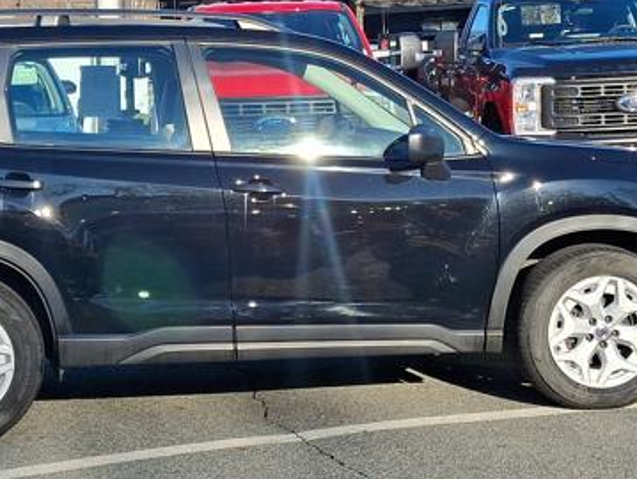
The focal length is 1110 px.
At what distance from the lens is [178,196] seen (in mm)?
4814

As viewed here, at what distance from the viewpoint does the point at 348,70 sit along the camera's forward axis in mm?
5134

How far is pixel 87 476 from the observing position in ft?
14.6

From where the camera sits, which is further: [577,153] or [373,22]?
[373,22]

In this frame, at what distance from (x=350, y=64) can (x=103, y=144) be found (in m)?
1.20

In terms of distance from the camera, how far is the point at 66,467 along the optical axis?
4544 millimetres

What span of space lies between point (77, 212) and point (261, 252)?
831mm

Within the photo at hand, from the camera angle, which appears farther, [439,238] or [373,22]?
[373,22]

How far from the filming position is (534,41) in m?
10.5

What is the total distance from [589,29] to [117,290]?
691 centimetres

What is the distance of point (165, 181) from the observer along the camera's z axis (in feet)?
15.8

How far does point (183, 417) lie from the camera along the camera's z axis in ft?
17.1

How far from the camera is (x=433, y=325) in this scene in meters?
5.11

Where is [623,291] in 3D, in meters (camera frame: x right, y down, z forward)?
(1.40, 0.24, 5.26)

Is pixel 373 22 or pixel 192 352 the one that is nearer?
pixel 192 352

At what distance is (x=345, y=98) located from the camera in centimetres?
515

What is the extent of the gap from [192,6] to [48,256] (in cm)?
1055

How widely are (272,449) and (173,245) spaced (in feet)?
3.21

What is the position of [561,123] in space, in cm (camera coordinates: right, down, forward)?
(194, -94, 907)

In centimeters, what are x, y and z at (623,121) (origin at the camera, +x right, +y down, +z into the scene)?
(242, -94, 904)

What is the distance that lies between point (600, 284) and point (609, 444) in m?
0.78
